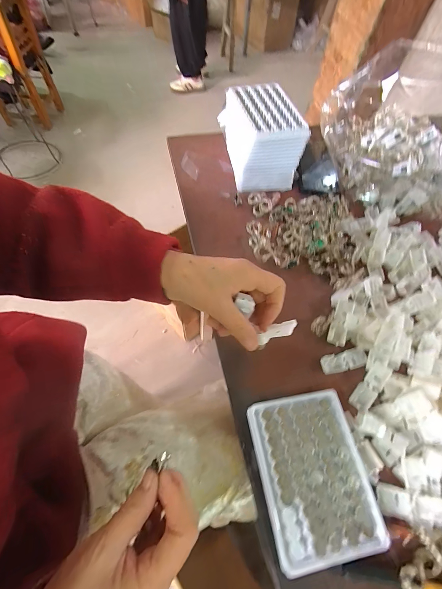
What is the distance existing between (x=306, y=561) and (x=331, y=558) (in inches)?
0.82

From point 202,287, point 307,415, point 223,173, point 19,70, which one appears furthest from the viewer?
point 19,70

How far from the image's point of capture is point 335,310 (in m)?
0.342

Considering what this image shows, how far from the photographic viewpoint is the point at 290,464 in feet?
0.846

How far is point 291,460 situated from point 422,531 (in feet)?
0.421

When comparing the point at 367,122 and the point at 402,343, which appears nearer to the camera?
the point at 402,343

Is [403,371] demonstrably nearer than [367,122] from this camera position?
Yes

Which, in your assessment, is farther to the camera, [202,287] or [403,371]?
[403,371]

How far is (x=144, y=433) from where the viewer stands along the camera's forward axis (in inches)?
12.91

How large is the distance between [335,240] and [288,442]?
27.7cm

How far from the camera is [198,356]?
3.418 feet

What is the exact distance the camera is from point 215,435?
12.28 inches

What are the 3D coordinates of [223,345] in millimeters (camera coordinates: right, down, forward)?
(3, 59, 313)

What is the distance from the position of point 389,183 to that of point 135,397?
534 mm

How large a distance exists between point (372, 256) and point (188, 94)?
2.197 m

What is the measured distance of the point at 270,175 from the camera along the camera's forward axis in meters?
0.436

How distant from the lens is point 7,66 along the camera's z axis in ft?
3.912

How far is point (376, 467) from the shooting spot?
26.4 cm

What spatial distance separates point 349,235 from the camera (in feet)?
1.378

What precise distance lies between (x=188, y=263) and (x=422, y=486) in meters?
0.310

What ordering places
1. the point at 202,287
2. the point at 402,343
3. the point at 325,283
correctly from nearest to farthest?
the point at 202,287 → the point at 402,343 → the point at 325,283

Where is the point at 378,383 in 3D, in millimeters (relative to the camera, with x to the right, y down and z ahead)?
(176, 99, 303)

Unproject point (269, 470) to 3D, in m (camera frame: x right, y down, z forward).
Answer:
(0.046, 0.166, 0.256)
